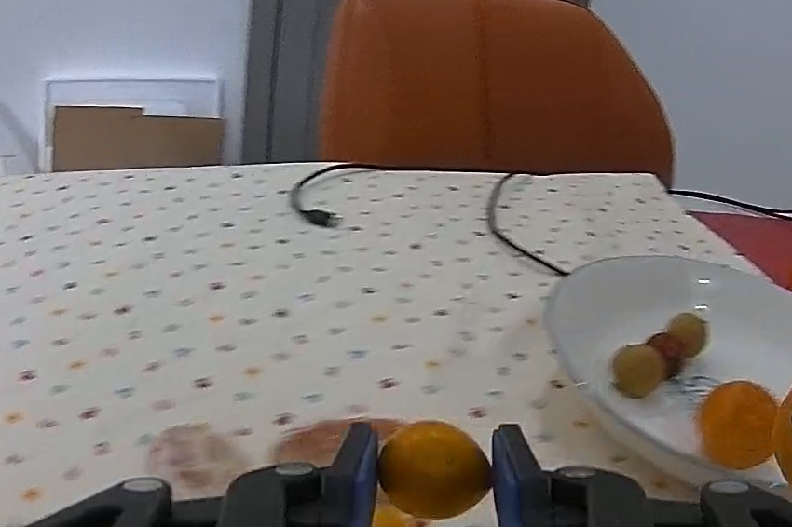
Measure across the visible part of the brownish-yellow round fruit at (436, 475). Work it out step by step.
Actual span: about 2.2 cm
Endpoints: (403, 427), (462, 512)
Span in the image = sqrt((462 - 403)^2 + (512 - 427)^2) = 103 px
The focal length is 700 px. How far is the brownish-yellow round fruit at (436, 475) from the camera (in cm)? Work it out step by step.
Depth = focal length * actual span / span in the image = 700 * 2.2 / 103 = 15.0 cm
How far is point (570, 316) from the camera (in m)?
0.353
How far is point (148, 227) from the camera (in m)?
0.444
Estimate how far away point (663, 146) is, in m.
0.831
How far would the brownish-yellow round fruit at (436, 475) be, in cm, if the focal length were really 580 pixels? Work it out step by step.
Depth = focal length * actual span / span in the image = 580 * 2.2 / 103 = 12.4 cm
